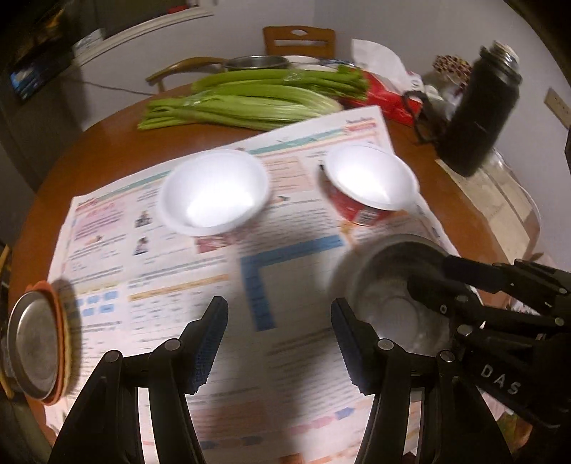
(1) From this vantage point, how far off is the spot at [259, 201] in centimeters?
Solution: 18.3 cm.
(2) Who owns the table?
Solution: The photo can't tell me who owns it.
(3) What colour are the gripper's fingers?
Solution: The gripper's fingers are black.
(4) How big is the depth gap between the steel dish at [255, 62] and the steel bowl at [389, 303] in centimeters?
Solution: 25.3 cm.
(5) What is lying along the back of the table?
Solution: green leafy stalks
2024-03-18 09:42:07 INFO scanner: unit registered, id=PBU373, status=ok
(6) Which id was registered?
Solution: PBU373
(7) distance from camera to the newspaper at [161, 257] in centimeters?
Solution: 21.0 cm.
